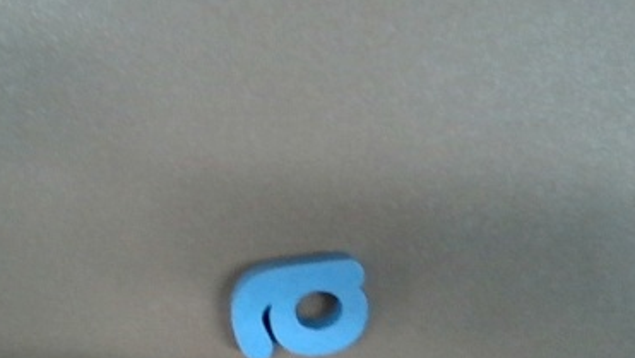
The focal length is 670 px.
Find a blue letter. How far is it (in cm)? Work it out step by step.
Position in the image: (267, 295)
Endpoints: (231, 315), (367, 299)
Apparent size = sqrt((367 - 231)^2 + (315 - 299)^2) = 137 px
True size: about 3.3 cm
Distance = focal length * true size / apparent size = 670 * 3.3 / 137 = 16.1 cm
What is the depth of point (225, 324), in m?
0.169
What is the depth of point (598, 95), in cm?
15.9
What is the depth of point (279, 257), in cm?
16.6
